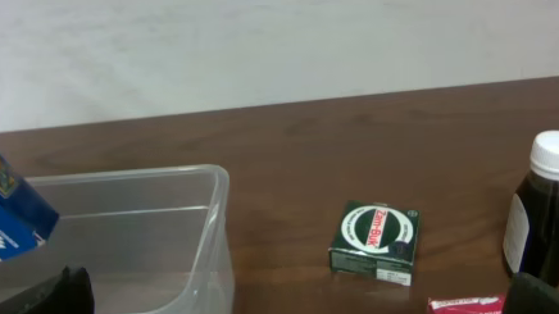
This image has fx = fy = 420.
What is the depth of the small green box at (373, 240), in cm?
31.0
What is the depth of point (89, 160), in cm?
51.8
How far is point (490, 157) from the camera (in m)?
0.441
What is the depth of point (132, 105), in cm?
60.3
